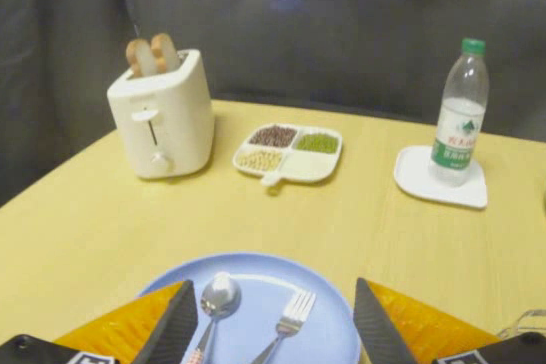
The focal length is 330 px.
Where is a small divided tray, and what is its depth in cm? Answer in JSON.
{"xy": [271, 158], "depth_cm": 50.6}
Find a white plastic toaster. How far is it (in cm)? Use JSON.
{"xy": [160, 103], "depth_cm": 42.2}
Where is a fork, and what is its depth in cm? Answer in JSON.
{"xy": [298, 308], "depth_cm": 27.4}
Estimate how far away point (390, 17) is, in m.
0.56
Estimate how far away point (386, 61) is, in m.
0.62
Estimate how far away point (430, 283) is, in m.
0.29
